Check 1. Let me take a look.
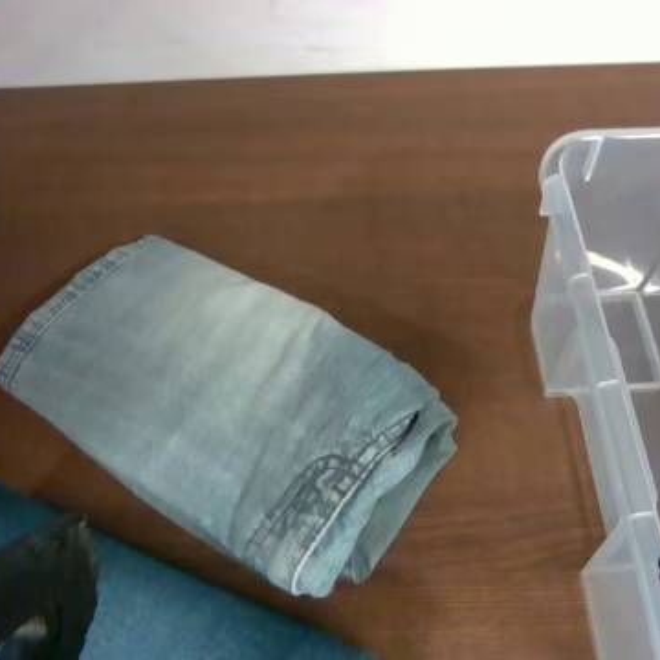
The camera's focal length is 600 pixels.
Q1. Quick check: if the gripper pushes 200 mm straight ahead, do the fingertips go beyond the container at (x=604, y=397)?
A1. Yes

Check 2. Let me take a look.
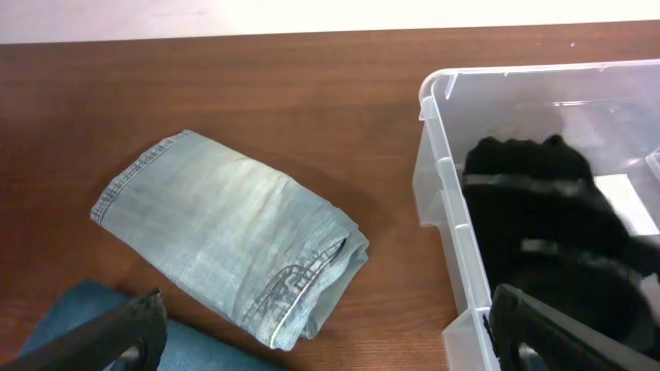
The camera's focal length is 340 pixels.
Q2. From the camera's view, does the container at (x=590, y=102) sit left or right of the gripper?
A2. right

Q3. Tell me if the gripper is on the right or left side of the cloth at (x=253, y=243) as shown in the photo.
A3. right

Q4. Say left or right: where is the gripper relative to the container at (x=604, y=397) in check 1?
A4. left

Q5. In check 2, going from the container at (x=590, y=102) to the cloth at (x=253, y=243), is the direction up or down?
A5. down

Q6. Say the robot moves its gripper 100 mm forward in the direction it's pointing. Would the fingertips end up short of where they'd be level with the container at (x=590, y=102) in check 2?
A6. Yes

